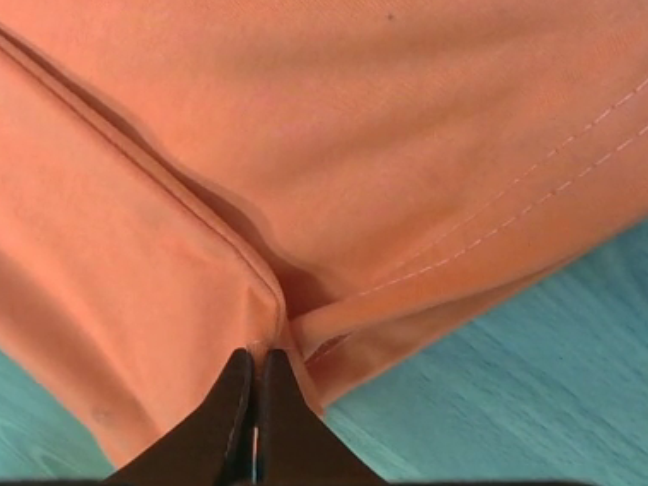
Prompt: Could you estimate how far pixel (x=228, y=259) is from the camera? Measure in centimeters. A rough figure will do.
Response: 16 centimeters

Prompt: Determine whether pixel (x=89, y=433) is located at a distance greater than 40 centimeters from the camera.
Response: no

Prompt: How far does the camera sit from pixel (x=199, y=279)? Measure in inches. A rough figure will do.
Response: 7 inches

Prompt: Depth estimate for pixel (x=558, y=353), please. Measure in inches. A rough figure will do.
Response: 6 inches

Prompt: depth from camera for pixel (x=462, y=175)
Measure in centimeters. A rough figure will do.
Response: 13 centimeters

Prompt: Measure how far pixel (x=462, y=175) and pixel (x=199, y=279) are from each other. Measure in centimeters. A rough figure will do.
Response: 7 centimeters

